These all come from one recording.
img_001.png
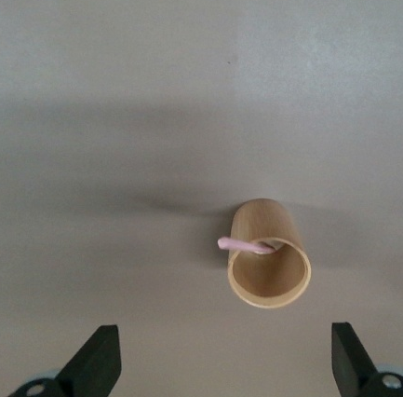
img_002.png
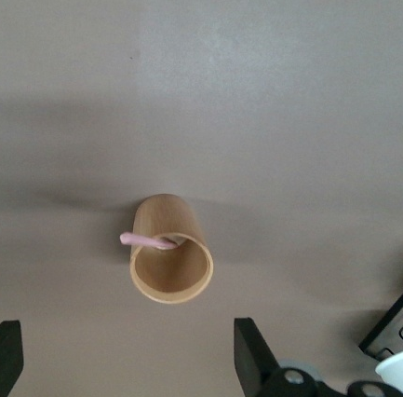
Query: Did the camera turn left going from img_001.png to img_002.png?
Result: no
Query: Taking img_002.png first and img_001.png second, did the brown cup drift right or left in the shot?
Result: right
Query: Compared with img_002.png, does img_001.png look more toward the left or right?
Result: left
